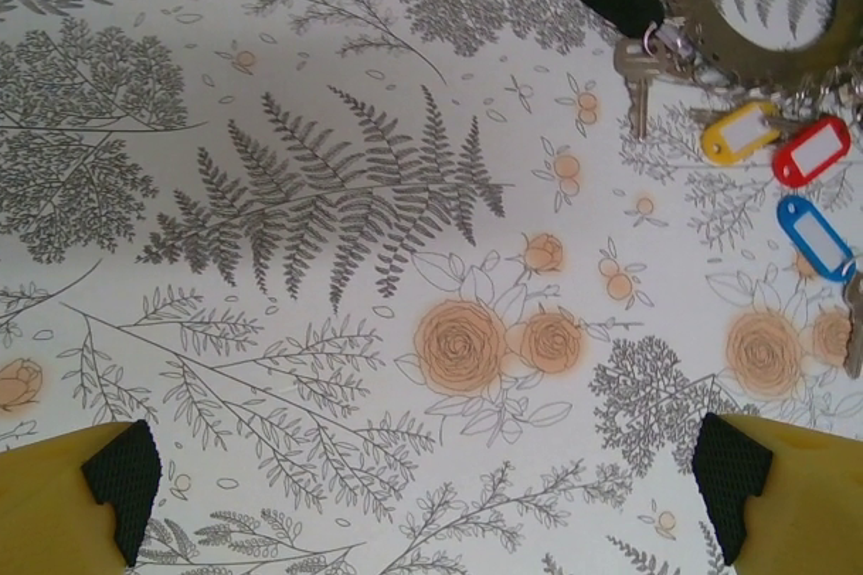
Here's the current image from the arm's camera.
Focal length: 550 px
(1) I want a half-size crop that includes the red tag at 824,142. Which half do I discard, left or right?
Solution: left
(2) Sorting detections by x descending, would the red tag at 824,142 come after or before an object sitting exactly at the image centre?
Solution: before
